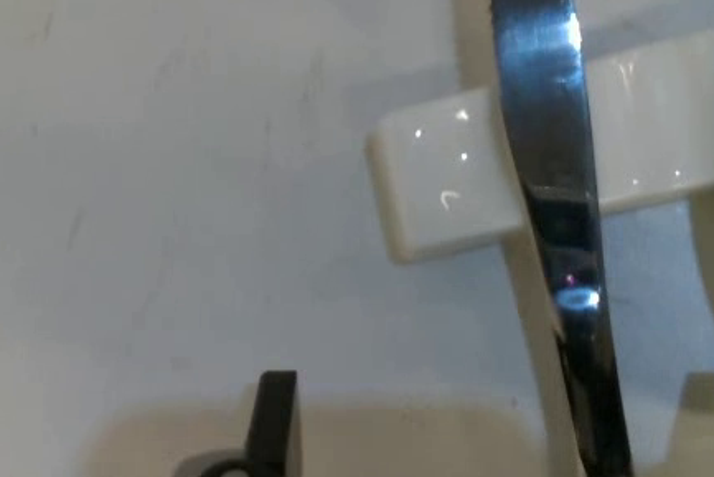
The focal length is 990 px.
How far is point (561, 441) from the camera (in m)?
0.21
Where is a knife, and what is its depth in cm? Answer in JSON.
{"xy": [533, 5], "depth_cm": 20.4}
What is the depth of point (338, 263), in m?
0.22
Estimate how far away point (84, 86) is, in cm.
23.8
